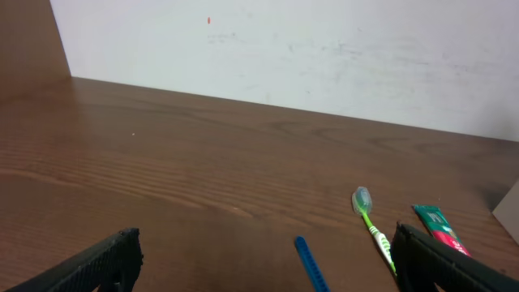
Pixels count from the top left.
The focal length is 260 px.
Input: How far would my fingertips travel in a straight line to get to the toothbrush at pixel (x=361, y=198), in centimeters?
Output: 28.2cm
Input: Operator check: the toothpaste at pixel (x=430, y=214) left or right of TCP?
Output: right
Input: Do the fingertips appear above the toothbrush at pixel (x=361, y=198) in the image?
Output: no
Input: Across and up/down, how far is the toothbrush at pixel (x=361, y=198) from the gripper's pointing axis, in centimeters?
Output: 13.1cm right, 13.9cm down
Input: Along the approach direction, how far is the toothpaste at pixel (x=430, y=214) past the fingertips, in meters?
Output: 0.201m
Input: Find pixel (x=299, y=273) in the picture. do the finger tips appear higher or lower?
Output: higher
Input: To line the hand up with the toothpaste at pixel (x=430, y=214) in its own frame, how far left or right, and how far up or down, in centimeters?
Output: 22.4cm right, 16.1cm down
